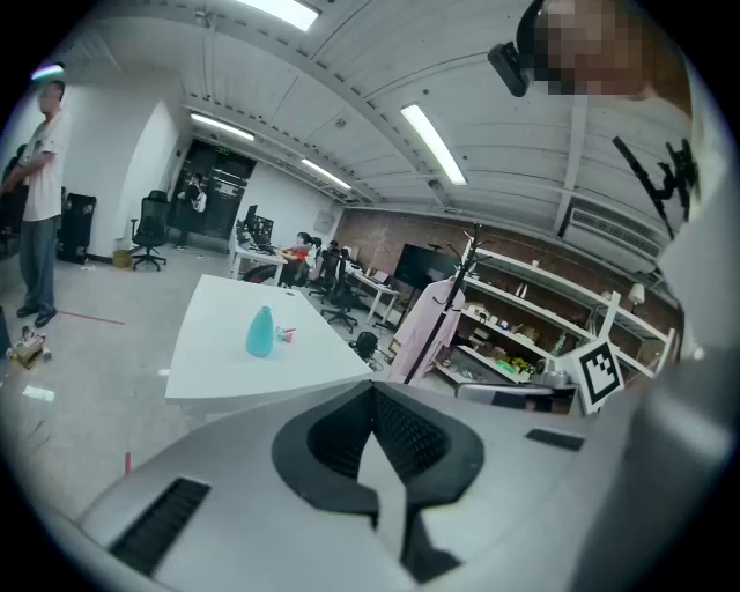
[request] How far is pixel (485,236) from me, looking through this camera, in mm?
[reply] 2695 millimetres
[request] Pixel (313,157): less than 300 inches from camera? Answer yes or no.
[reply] yes
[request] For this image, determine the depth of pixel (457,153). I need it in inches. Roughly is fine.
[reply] 69 inches
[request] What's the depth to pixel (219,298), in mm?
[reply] 640 millimetres
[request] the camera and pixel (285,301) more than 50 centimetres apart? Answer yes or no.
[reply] yes
